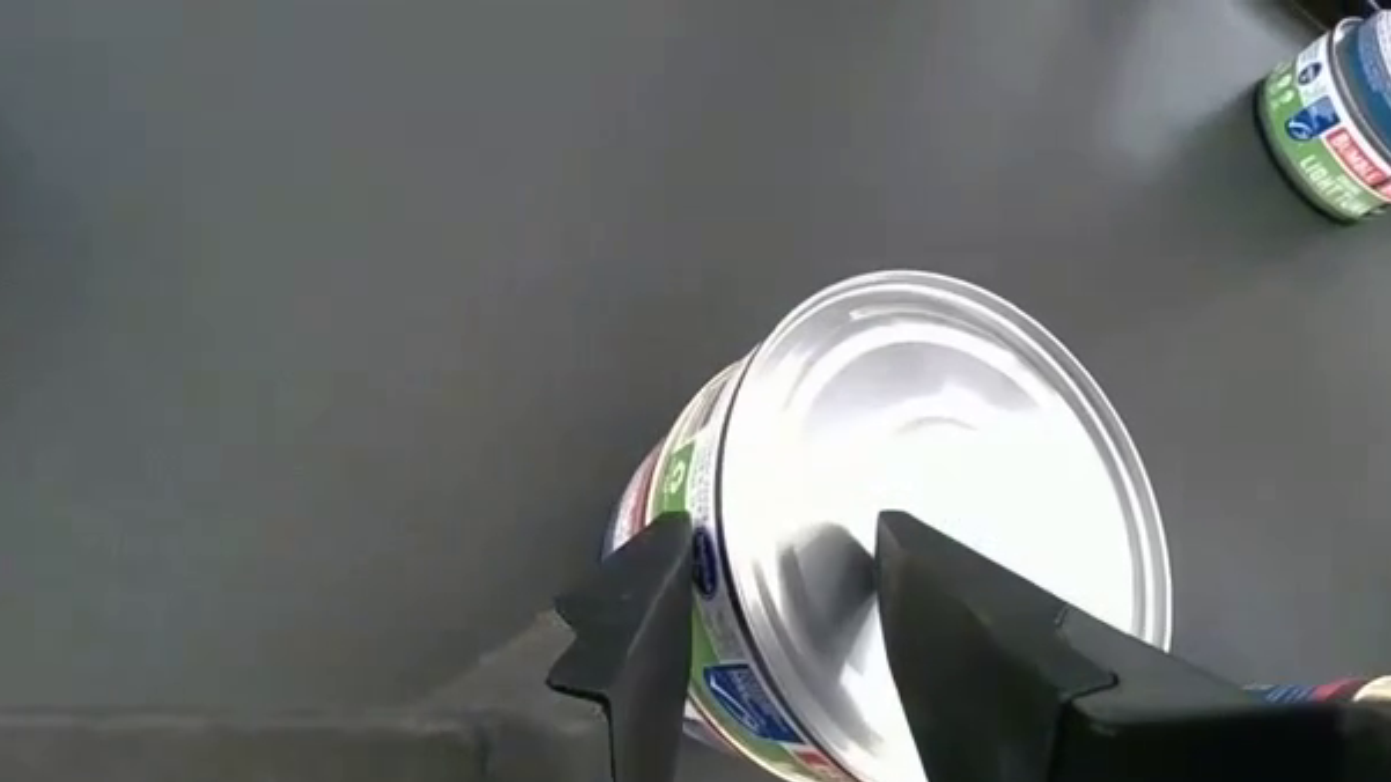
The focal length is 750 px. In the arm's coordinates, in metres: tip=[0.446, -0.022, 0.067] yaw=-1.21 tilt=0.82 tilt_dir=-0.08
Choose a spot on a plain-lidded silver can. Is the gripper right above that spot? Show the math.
Plain-lidded silver can: pixel (910, 403)
Going straight down, the gripper lands at: (776, 554)
Offset right in the image ≈ 0.023 m
Offset up in the image ≈ 0.025 m
Image right, in the arm's axes = (cos(yaw), sin(yaw)) = (cos(-1.21), sin(-1.21)) = (0.353, -0.936)
Image up, in the arm's axes = (-sin(yaw), cos(yaw)) = (0.936, 0.353)
Move = offset right × image right + offset up × image up = 0.023 × (0.353, -0.936) + 0.025 × (0.936, 0.353) = (0.032, -0.013) m
Target = tip + move = (0.446, -0.022) + (0.032, -0.013) = (0.478, -0.035) m
Distance to move = √(0.032² + (-0.013)²) = 0.035 m
Lined up (within 0.02 m)? 0.035 ≥ 0.02, so no
